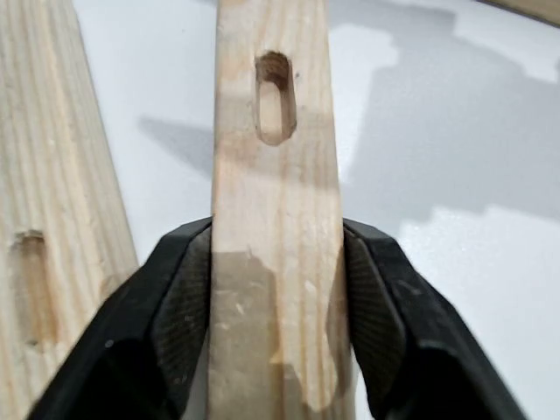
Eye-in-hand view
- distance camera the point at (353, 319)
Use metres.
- 0.078 m
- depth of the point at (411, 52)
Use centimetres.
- 12.8 cm
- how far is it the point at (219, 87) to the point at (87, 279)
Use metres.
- 0.078 m
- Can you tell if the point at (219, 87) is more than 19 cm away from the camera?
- No
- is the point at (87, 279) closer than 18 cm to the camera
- Yes
